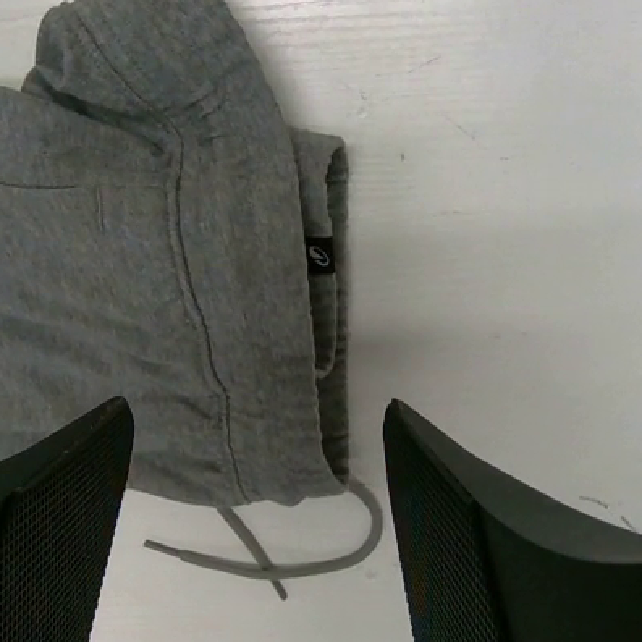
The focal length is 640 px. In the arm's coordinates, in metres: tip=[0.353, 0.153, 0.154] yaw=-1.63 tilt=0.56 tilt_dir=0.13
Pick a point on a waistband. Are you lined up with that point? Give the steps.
Waistband: pixel (249, 267)
Where the gripper would land: (299, 292)
Offset right in the picture ~ -0.020 m
Offset up in the picture ~ 0.009 m
Picture right, in the arm's axes = (cos(yaw), sin(yaw)) = (cos(-1.63), sin(-1.63)) = (-0.059, -0.998)
Picture up, in the arm's axes = (-sin(yaw), cos(yaw)) = (0.998, -0.059)
Move = offset right * picture right + offset up * picture up = -0.020 * (-0.059, -0.998) + 0.009 * (0.998, -0.059) = (0.010, 0.019) m
Goal = tip + move = (0.353, 0.153) + (0.010, 0.019) = (0.363, 0.172) m
Distance to move = sqrt(0.010**2 + 0.019**2) = 0.021 m
Lined up (within 0.02 m)? 0.021 >= 0.02, so no
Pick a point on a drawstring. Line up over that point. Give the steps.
Drawstring: pixel (301, 570)
Where the gripper would land: (299, 292)
Offset right in the picture ~ 0.002 m
Offset up in the picture ~ -0.163 m
Picture right, in the arm's axes = (cos(yaw), sin(yaw)) = (cos(-1.63), sin(-1.63)) = (-0.059, -0.998)
Picture up, in the arm's axes = (-sin(yaw), cos(yaw)) = (0.998, -0.059)
Move = offset right * picture right + offset up * picture up = 0.002 * (-0.059, -0.998) + (-0.163) * (0.998, -0.059) = (-0.163, 0.008) m
Goal = tip + move = (0.353, 0.153) + (-0.163, 0.008) = (0.190, 0.161) m
Distance to move = sqrt((-0.163)**2 + 0.008**2) = 0.163 m
Lined up before moving (within 0.02 m)? 0.163 >= 0.02, so no
